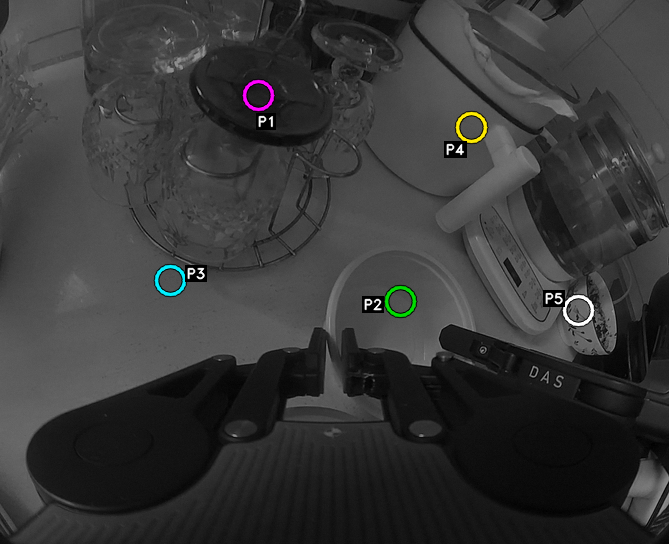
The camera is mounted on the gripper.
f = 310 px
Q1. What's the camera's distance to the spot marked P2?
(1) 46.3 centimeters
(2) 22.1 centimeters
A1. (2) 22.1 centimeters

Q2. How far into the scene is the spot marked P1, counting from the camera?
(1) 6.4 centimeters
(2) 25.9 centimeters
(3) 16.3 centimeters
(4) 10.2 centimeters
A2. (4) 10.2 centimeters

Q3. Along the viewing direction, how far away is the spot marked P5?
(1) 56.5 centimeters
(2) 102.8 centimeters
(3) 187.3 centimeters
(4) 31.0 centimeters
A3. (4) 31.0 centimeters

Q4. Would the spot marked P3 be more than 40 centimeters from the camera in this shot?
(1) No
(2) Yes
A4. (1) No

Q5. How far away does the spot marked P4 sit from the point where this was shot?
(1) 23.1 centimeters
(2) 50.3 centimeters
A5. (1) 23.1 centimeters

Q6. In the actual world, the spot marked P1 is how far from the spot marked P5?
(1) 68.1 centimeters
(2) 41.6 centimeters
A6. (2) 41.6 centimeters

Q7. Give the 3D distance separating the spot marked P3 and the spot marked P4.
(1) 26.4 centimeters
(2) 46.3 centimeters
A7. (1) 26.4 centimeters

